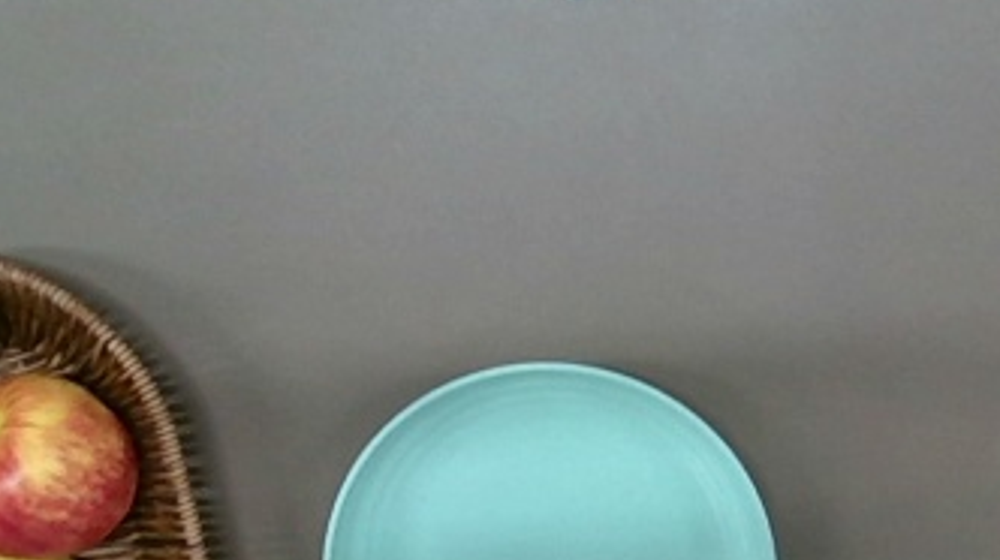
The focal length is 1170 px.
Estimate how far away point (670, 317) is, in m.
0.508
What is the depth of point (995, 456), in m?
0.521
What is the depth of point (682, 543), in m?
0.525
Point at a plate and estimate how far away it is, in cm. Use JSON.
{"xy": [546, 555], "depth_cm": 52.9}
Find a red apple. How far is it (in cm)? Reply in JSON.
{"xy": [31, 471], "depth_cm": 44.4}
